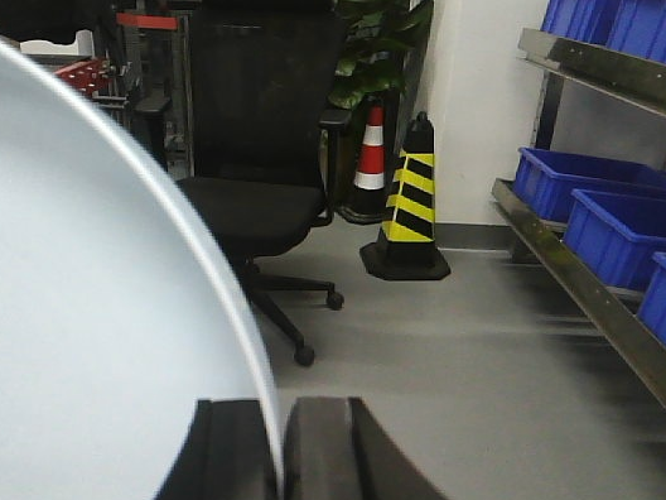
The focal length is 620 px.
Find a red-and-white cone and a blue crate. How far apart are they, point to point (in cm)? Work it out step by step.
Red-and-white cone: pixel (365, 205), depth: about 289.1 cm
Blue crate: pixel (659, 306), depth: about 143.2 cm
Difference across the image: about 59.0 cm
Depth difference = 289.1 - 143.2 = 145.9 cm
Total distance = sqrt(difference across the image^2 + depth difference^2) = sqrt(59.0^2 + 145.9^2) = 157.4 cm
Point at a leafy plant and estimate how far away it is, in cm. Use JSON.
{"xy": [384, 24], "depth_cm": 271.9}
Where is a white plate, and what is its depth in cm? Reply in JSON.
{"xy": [59, 311], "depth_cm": 15.5}
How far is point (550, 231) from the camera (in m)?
1.957
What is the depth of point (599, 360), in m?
1.944
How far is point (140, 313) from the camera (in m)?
0.148
